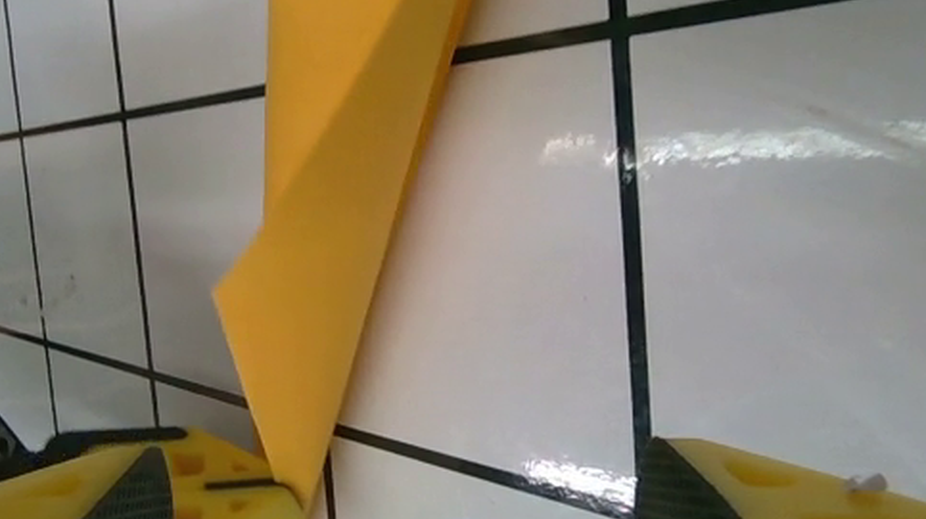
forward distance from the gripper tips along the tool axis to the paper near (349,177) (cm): 9
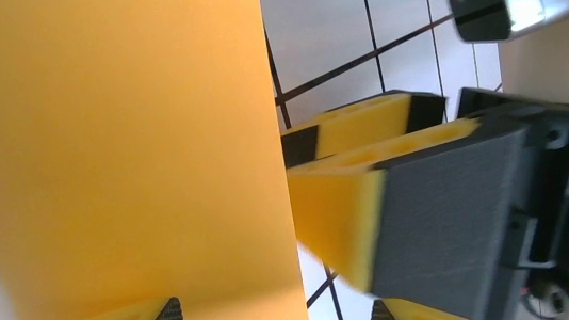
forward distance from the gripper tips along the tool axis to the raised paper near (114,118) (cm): 1
